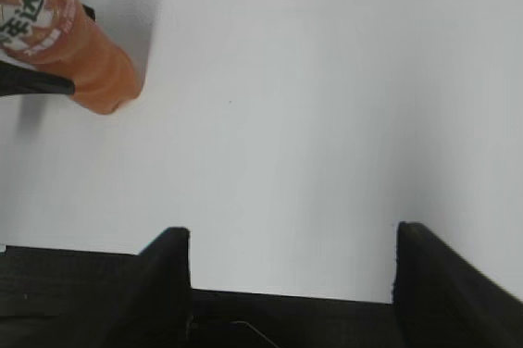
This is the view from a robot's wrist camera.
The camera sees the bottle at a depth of 294 millimetres.
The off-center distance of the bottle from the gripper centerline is 153 millimetres left.
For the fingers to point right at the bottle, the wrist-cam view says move up.
